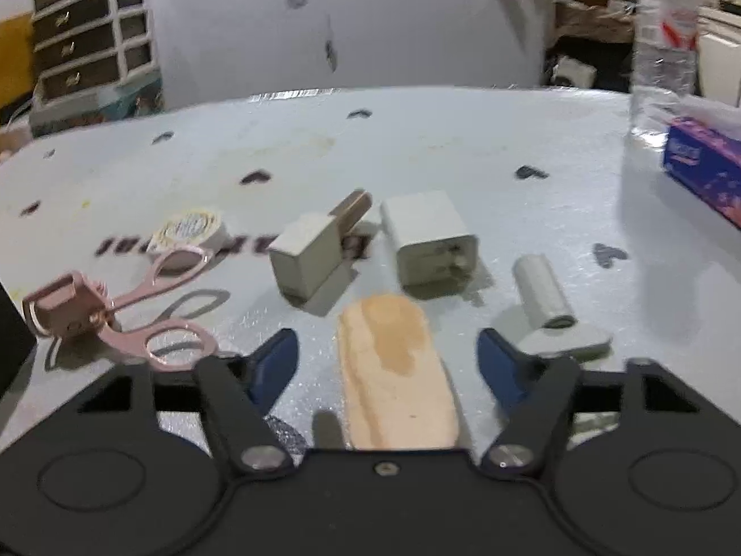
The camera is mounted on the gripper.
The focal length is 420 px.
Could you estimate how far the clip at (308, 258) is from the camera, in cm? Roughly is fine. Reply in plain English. The clip at (308, 258) has a depth from the camera of 21 cm.
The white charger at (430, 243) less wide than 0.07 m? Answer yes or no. Yes.
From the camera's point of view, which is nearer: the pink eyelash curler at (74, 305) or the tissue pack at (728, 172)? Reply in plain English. In the comparison between the pink eyelash curler at (74, 305) and the tissue pack at (728, 172), the closer to the camera is the pink eyelash curler.
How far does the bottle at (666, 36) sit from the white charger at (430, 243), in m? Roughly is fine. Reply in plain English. distance from the white charger at (430, 243) to the bottle at (666, 36) is roughly 0.33 m
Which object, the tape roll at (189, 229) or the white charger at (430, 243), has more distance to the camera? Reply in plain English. Of the tape roll at (189, 229) and the white charger at (430, 243), the camera is farther from the tape roll.
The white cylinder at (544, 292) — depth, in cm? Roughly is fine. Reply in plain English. Seen from the camera, the white cylinder at (544, 292) lies at a depth of 18 cm.
